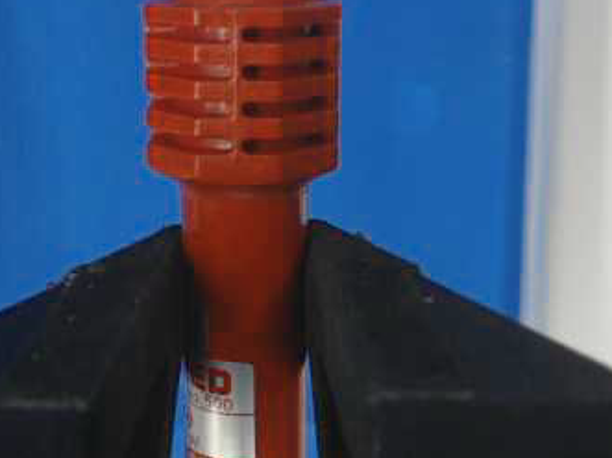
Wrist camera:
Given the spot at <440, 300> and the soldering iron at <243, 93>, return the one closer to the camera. the spot at <440, 300>
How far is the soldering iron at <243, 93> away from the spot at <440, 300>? 4.0 cm
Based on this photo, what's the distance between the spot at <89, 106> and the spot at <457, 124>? 8.8 cm
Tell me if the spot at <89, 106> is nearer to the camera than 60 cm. yes
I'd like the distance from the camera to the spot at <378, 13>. 28.1 cm
